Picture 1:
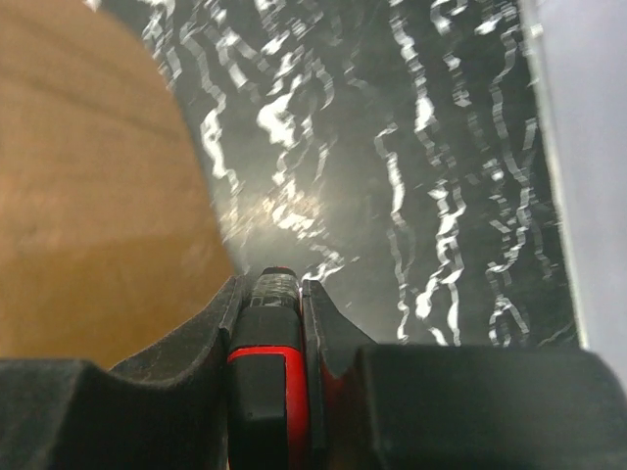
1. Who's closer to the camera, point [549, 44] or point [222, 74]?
point [222, 74]
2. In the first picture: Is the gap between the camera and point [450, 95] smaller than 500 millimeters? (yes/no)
yes
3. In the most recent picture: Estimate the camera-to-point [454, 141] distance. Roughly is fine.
~369 millimeters
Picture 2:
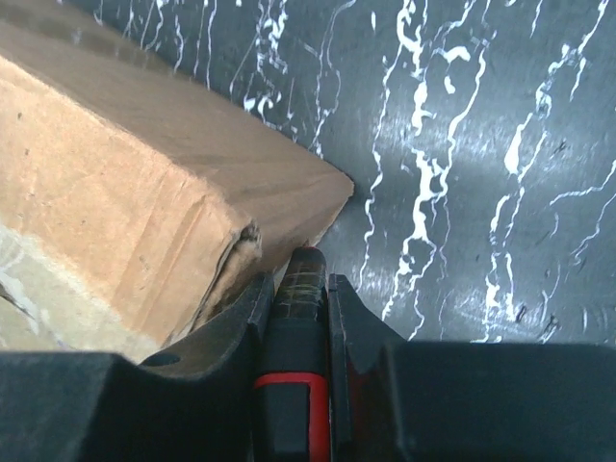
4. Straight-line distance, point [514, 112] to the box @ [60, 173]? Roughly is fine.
~266 millimeters
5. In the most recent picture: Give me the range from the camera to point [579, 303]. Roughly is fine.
~280 millimeters
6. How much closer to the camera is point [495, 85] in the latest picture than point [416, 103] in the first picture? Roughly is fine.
90 millimeters
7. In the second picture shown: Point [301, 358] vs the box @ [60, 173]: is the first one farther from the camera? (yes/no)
no
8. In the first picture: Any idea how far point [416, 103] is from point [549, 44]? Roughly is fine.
~143 millimeters
